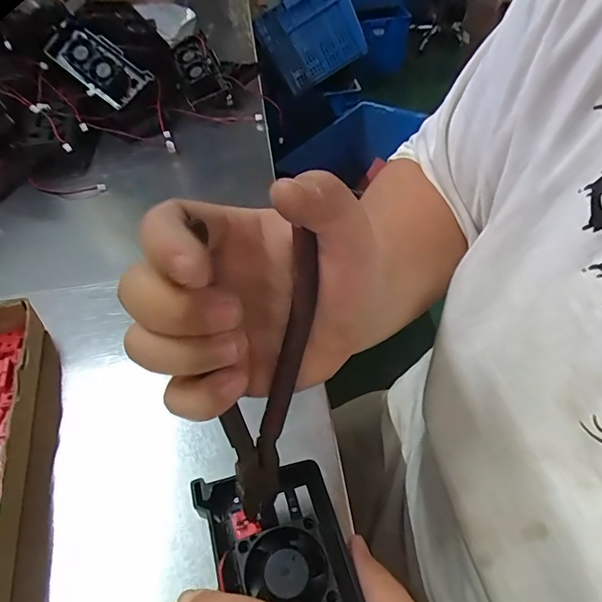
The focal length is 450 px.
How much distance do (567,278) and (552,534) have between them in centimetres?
12.4

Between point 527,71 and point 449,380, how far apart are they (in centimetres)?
17.8

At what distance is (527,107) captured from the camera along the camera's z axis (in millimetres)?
234

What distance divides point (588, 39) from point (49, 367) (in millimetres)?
389

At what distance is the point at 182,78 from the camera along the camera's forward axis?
2.380ft

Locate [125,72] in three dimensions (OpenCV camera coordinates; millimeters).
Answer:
(-250, -325, 645)

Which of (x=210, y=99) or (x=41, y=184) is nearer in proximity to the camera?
(x=41, y=184)

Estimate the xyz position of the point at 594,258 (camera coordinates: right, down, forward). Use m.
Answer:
(0.130, -0.019, 0.201)

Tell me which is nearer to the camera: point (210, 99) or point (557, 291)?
point (557, 291)

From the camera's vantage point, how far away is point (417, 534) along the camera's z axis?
32.4 centimetres

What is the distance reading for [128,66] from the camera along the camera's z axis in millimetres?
647

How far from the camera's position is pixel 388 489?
0.395 metres

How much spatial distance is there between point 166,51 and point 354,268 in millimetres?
630

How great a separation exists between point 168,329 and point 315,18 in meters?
1.876

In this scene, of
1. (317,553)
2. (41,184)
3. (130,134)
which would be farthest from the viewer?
(130,134)

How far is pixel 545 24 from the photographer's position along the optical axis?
22.1 cm

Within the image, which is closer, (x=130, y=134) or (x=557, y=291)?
(x=557, y=291)

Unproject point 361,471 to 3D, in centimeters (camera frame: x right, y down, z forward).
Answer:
(5.4, 15.3, 40.7)

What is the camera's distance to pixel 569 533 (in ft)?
0.704

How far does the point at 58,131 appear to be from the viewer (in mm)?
581

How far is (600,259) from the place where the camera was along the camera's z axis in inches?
7.83

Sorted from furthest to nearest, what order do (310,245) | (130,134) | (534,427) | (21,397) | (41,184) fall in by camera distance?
1. (130,134)
2. (41,184)
3. (21,397)
4. (534,427)
5. (310,245)

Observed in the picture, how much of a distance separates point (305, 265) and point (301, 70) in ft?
6.228
